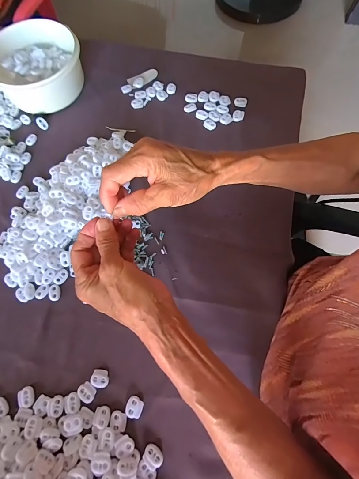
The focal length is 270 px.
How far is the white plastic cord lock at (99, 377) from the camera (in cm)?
34.3
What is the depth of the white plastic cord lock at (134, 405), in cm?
32.9
